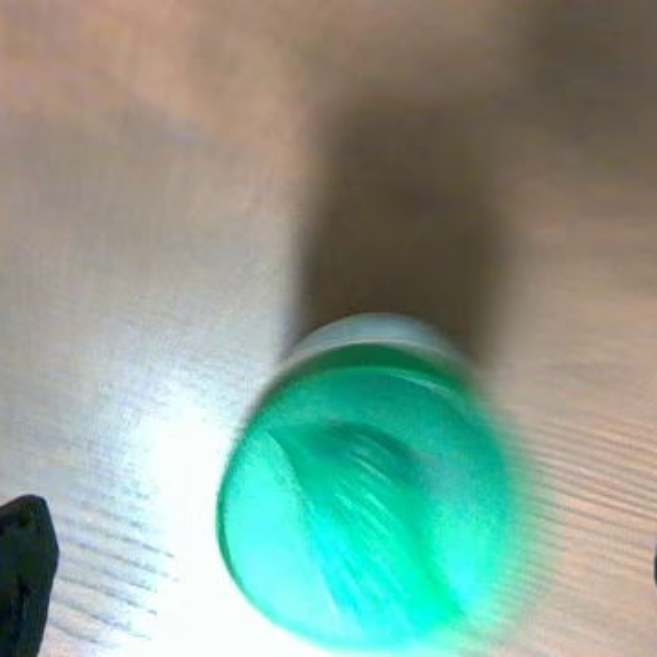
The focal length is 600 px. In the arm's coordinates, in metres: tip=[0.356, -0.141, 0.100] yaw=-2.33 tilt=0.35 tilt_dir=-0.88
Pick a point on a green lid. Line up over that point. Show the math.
Green lid: at (371, 490)
Where the gripper would land: (354, 488)
Offset right in the picture: about 0.003 m
Offset up in the picture: about 0.000 m
Picture right, in the arm's axes = (cos(yaw), sin(yaw)) = (cos(-2.33), sin(-2.33)) = (-0.688, -0.725)
Picture up, in the arm's axes = (-sin(yaw), cos(yaw)) = (0.725, -0.688)
Move = offset right * picture right + offset up * picture up = 0.003 * (-0.688, -0.725) + 0.000 * (0.725, -0.688) = (-0.002, -0.002) m
Goal = tip + move = (0.356, -0.141) + (-0.002, -0.002) = (0.354, -0.143) m
Length of the move = sqrt((-0.002)^2 + (-0.002)^2) = 0.003 m
Lined up already (within 0.02 m)? 0.003 < 0.02, so yes
